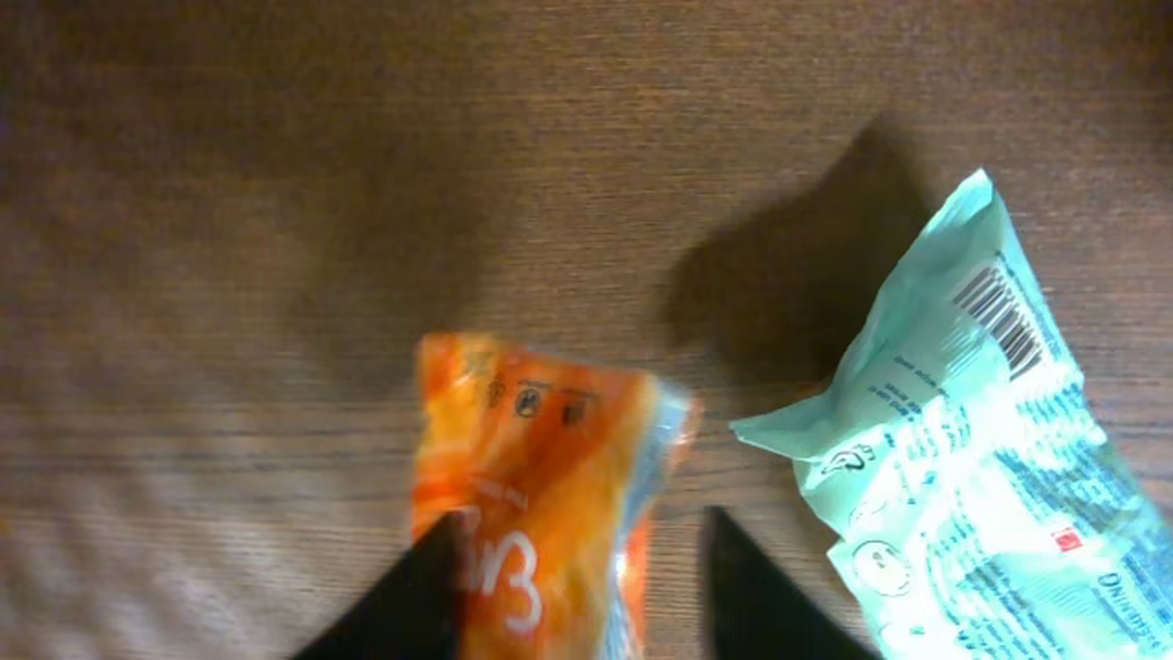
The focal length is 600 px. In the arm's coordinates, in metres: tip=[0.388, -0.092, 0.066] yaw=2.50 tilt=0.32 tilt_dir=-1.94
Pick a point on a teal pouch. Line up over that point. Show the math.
Teal pouch: pixel (999, 556)
Where the gripper would land: (582, 541)
Offset right in the image ≈ 0.092 m
Offset up in the image ≈ -0.023 m
Image right, in the arm's axes = (cos(yaw), sin(yaw)) = (cos(2.50), sin(2.50)) = (-0.801, 0.598)
Image up, in the arm's axes = (-sin(yaw), cos(yaw)) = (-0.598, -0.801)
Move = offset right × image right + offset up × image up = 0.092 × (-0.801, 0.598) + (-0.023) × (-0.598, -0.801) = (-0.060, 0.073) m
Goal = tip + move = (0.388, -0.092) + (-0.060, 0.073) = (0.328, -0.019) m
Length of the move = √((-0.060)² + 0.073²) = 0.094 m
Lined up before moving (within 0.02 m)? 0.094 ≥ 0.02, so no
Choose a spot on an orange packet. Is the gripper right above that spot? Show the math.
Orange packet: pixel (556, 437)
Where the gripper would land: (582, 541)
Offset right in the image ≈ -0.004 m
Offset up in the image ≈ 0.018 m
Image right, in the arm's axes = (cos(yaw), sin(yaw)) = (cos(2.50), sin(2.50)) = (-0.801, 0.598)
Image up, in the arm's axes = (-sin(yaw), cos(yaw)) = (-0.598, -0.801)
Move = offset right × image right + offset up × image up = -0.004 × (-0.801, 0.598) + 0.018 × (-0.598, -0.801) = (-0.008, -0.017) m
Goal = tip + move = (0.388, -0.092) + (-0.008, -0.017) = (0.380, -0.109) m
Length of the move = √((-0.008)² + (-0.017)²) = 0.019 m
Lined up (within 0.02 m)? 0.019 < 0.02, so yes
